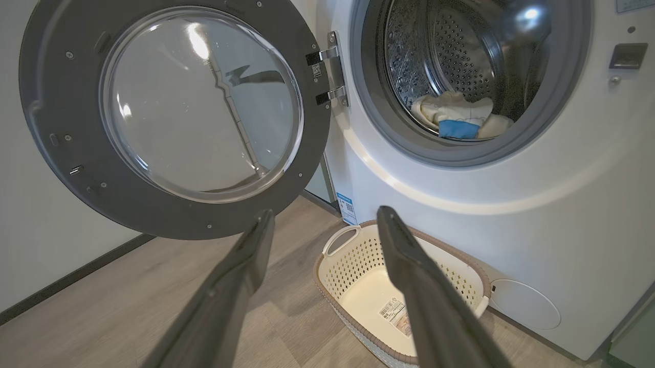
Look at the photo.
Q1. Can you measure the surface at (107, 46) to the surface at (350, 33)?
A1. It comes to 33.8 cm.

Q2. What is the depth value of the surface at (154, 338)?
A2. 64.1 cm from the camera.

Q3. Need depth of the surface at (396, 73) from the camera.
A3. Roughly 54.6 cm from the viewpoint.

